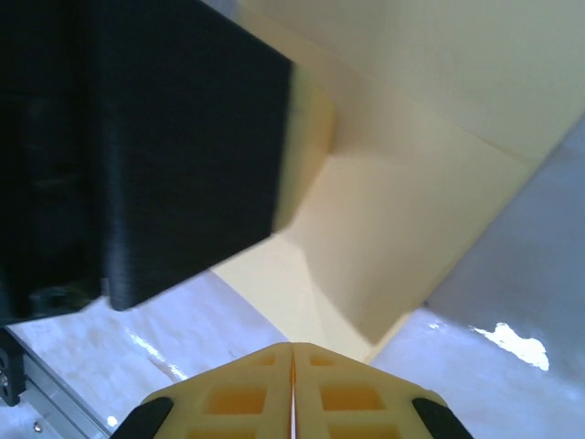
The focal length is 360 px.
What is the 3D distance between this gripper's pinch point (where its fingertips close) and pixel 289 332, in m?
0.041

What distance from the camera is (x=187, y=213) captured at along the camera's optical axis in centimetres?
6.2

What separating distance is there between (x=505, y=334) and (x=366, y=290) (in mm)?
39

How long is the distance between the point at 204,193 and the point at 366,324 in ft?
0.250

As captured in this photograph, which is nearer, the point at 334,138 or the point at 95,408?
the point at 334,138

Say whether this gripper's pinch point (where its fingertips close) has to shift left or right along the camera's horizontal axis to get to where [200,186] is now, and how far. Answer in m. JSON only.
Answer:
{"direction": "left", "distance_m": 0.016}

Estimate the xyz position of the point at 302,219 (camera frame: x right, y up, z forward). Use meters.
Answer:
(0.003, 0.001, 0.117)

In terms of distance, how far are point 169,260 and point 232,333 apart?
0.308ft

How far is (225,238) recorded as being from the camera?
2.75 inches

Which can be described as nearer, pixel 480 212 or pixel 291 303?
pixel 480 212

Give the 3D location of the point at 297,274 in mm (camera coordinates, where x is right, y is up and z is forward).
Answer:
(2, -18, 124)

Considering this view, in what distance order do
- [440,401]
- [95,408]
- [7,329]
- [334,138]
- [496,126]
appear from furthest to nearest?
[7,329], [95,408], [334,138], [496,126], [440,401]

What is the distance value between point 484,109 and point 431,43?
0.067ft

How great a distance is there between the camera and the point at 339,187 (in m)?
0.108

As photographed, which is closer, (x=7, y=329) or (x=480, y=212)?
(x=480, y=212)

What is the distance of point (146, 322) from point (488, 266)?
6.11 inches

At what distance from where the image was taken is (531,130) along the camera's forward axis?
8.1 centimetres

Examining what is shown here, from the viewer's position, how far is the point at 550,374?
9.3cm

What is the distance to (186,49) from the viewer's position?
52 millimetres

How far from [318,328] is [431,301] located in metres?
0.041

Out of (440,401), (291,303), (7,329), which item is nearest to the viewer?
(440,401)

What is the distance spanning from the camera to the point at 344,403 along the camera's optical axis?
0.072m

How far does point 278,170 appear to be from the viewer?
0.237 ft

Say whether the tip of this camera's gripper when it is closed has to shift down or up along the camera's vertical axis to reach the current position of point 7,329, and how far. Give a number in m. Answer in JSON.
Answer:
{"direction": "down", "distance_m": 0.048}

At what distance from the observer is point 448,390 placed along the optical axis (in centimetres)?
10.8

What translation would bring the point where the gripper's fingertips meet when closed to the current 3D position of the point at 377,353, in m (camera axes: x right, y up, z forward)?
(0.027, -0.007, 0.024)

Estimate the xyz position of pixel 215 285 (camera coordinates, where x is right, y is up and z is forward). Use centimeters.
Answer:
(-3.2, -2.5, 14.6)
